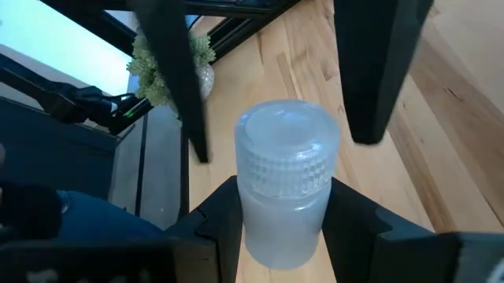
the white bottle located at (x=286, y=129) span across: 3 cm
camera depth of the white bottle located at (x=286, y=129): 8 cm
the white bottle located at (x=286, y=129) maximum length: 7 cm
